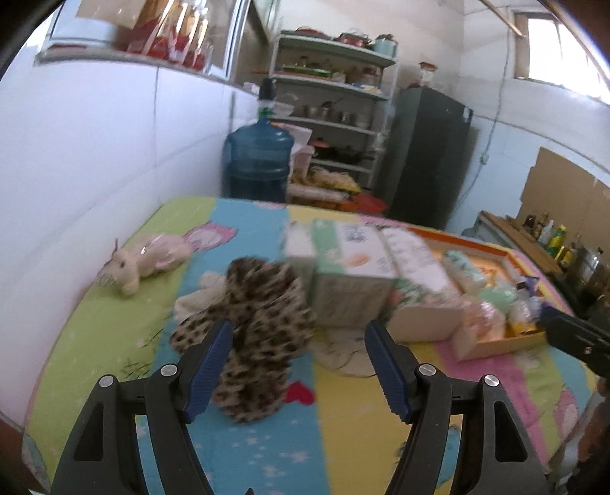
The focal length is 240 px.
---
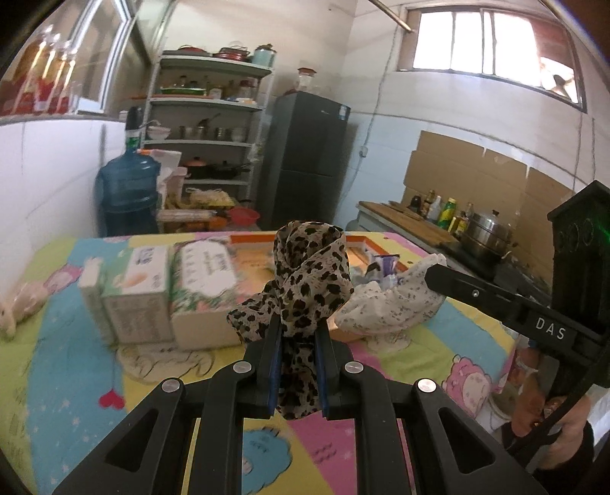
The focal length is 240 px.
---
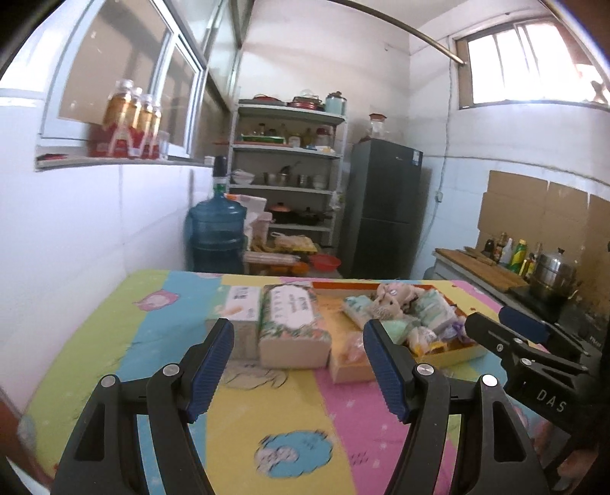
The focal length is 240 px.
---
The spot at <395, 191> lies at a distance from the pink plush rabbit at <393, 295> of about one hundred eighty-eight centimetres.
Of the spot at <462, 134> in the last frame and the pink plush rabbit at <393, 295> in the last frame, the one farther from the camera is the spot at <462, 134> in the last frame.
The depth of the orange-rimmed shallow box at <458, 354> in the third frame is twenty-eight centimetres.
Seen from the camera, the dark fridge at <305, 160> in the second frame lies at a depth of one hundred ninety-six centimetres.
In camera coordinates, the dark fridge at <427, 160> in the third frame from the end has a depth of one hundred sixty-seven centimetres.
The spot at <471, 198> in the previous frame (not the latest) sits one hundred twenty-one centimetres from the camera.
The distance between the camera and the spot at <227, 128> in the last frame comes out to two hundred four centimetres.
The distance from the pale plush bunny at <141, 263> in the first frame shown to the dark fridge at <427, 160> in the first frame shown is two hundred eleven centimetres.
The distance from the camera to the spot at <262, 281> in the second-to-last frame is thirty-four centimetres.
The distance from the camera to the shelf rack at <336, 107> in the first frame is one hundred eighty-three centimetres.
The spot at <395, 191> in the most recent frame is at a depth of one hundred ninety-seven centimetres.
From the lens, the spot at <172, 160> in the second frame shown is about one hundred ten centimetres away.
